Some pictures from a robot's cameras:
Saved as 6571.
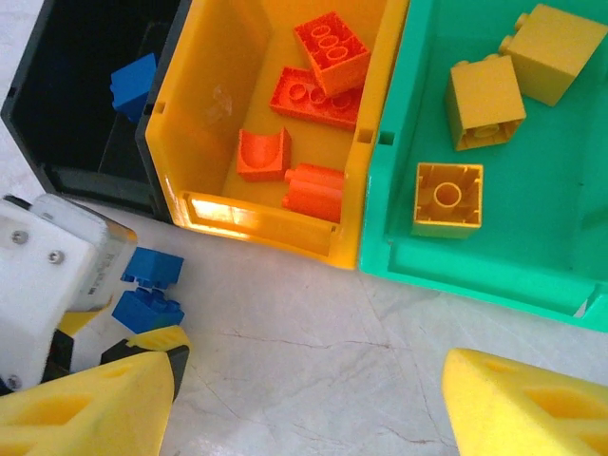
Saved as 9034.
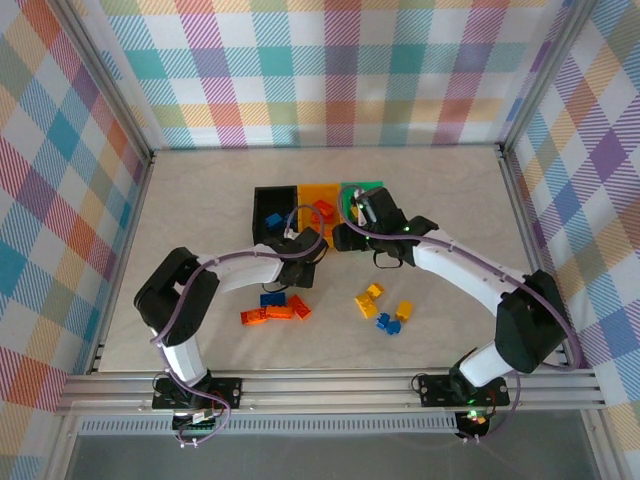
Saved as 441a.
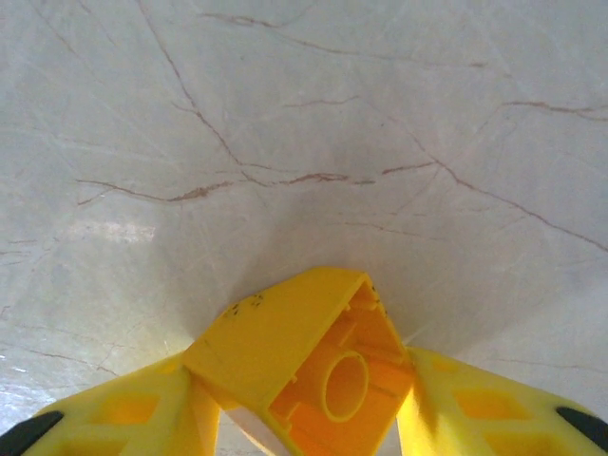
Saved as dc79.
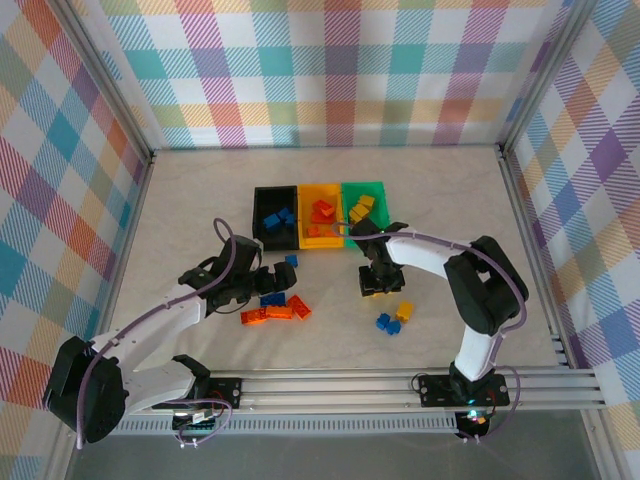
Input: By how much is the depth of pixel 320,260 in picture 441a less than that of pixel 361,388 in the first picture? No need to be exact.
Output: 14 centimetres
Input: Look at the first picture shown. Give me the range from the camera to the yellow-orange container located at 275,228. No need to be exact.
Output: About 21 centimetres
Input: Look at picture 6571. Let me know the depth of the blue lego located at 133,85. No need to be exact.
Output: About 27 centimetres
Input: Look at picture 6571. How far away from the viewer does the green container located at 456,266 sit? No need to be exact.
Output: About 18 centimetres
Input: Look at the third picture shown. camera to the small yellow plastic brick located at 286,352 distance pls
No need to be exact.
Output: About 7 centimetres
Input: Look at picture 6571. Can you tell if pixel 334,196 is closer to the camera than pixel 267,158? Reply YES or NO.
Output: YES
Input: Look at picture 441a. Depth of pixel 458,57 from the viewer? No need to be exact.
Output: About 6 centimetres
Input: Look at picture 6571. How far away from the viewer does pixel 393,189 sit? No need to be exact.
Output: About 18 centimetres
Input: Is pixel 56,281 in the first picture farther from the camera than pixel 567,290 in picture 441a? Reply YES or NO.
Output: YES
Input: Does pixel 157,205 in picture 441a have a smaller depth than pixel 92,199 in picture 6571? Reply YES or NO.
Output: YES
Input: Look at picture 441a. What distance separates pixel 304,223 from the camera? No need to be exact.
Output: About 8 centimetres
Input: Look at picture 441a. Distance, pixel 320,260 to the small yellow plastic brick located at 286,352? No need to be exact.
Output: About 2 centimetres
